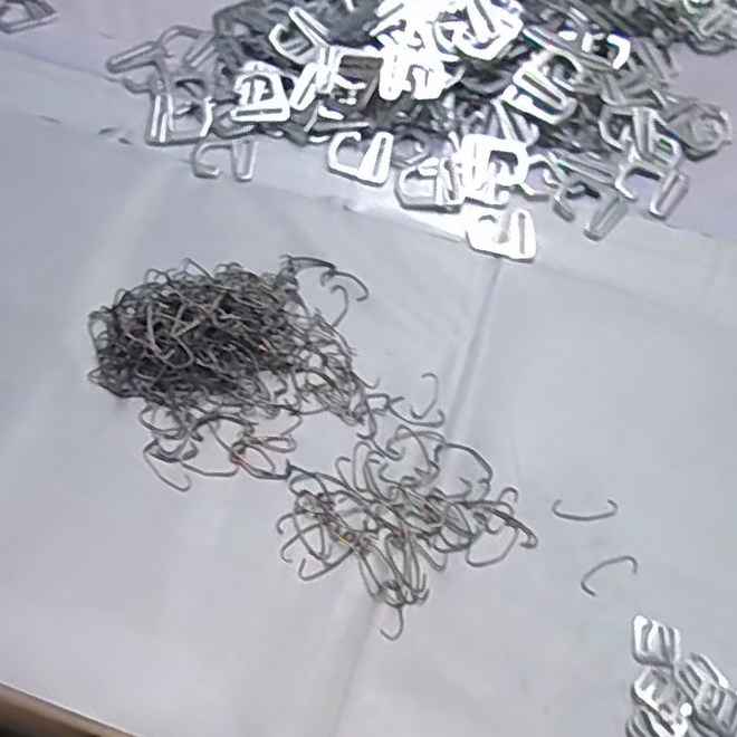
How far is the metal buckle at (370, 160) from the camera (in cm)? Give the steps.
Opposite edges: (326, 158), (391, 158)
Actual size ≈ 5.3 cm
Size in the image = 391 - 326 = 65 px
Focal length ≈ 690 px
Distance from the camera = focal length * actual size / size in the image = 690 * 5.3 / 65 = 56.3 cm
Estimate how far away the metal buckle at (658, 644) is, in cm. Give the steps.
Opposite edges: (655, 620), (655, 666)
Actual size ≈ 2.7 cm
Size in the image = 666 - 620 = 46 px
Distance from the camera = focal length * actual size / size in the image = 690 * 2.7 / 46 = 40.5 cm
